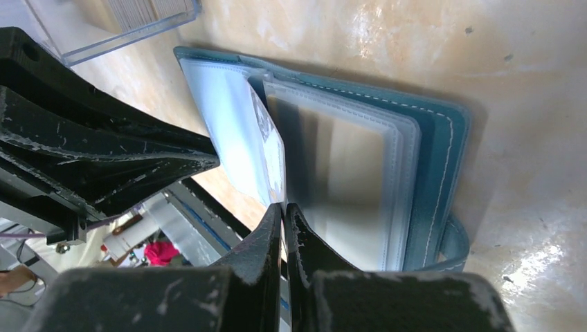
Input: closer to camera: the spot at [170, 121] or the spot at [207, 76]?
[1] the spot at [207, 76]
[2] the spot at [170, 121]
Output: 1
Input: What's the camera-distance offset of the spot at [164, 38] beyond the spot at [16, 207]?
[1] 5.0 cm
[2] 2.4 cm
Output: 1
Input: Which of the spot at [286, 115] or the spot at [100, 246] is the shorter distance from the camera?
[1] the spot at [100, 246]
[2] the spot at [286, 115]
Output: 2
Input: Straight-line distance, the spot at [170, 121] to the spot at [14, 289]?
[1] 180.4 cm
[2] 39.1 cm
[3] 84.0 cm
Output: 3
